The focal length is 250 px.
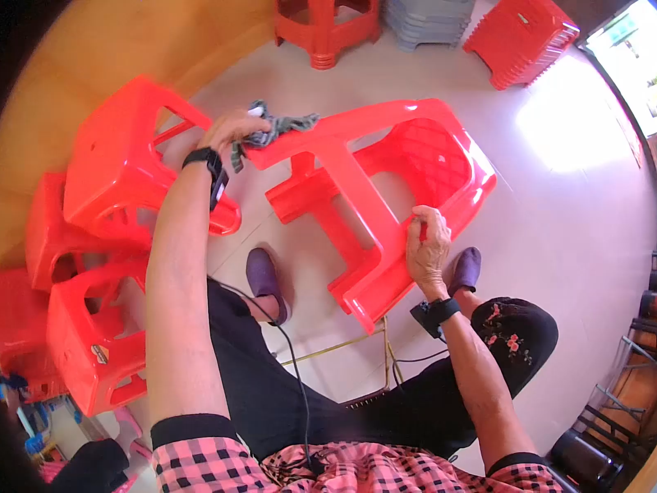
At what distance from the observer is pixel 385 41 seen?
85.9cm

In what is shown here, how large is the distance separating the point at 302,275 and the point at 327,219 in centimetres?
18.3

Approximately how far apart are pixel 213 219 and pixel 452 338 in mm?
733

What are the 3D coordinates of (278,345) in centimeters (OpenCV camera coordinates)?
(-16.3, 31.1, 75.2)

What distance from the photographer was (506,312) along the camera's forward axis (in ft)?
1.183

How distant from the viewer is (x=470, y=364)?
0.293 meters

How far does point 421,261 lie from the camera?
1.223ft

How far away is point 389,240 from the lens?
0.394 meters

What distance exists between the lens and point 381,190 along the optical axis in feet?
2.543

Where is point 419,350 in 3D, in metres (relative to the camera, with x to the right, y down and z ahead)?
(0.262, 0.305, 0.659)

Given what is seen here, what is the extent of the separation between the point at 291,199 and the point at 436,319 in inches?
20.38

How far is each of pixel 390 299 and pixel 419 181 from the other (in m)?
0.492

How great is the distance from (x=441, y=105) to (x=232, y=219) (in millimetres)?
675

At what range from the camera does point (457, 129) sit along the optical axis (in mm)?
485

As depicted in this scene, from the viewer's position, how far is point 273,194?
2.298ft

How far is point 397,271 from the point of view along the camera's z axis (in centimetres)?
40.0

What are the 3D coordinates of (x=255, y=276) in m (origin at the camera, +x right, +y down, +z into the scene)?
(-0.207, 0.082, 0.697)
